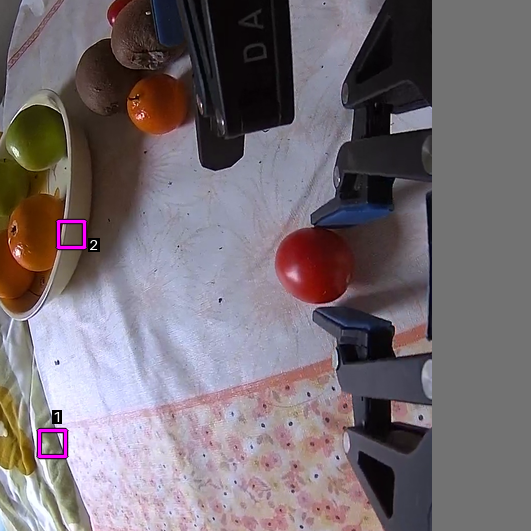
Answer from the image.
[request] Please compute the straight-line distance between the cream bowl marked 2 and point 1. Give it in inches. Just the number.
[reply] 25.2
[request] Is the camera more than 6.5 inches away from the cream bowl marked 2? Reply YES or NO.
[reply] YES.
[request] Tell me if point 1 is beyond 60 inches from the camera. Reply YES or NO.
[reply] NO.
